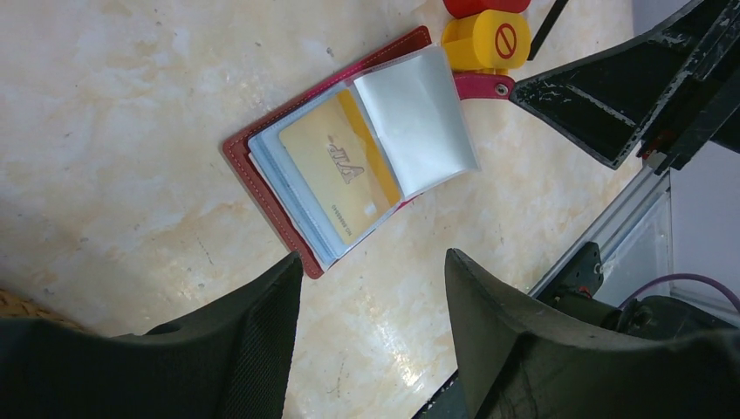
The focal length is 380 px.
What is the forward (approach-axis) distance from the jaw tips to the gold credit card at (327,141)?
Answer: 0.097 m
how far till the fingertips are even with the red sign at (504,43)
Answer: 0.184 m
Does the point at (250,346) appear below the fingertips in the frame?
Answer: yes
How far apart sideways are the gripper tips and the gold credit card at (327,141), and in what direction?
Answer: left 0.030 m
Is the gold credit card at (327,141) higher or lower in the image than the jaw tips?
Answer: higher
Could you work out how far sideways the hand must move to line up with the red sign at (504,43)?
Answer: right 0.092 m
